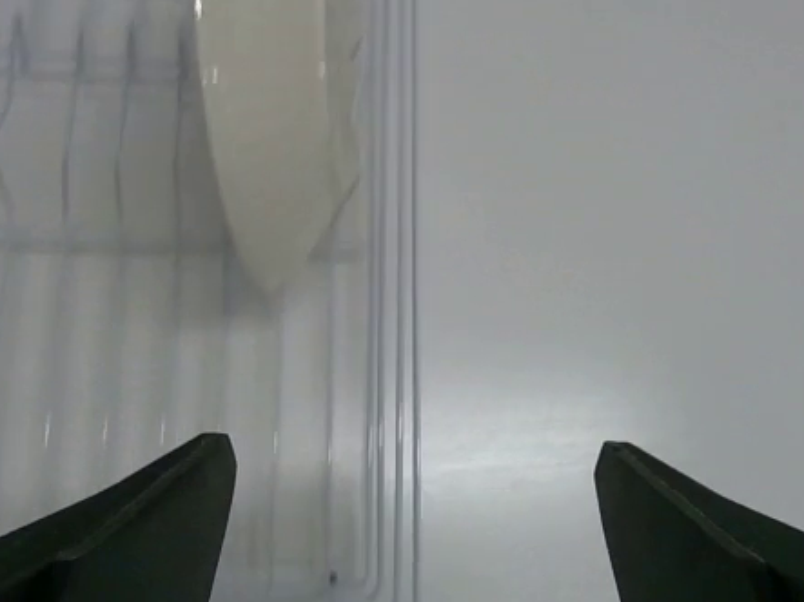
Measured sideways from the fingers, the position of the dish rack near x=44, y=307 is 21.3 cm to the left.
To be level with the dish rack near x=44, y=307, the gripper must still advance 20.8 cm.
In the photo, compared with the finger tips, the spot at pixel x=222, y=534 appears lower.
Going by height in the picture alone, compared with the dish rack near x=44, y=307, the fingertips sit lower.
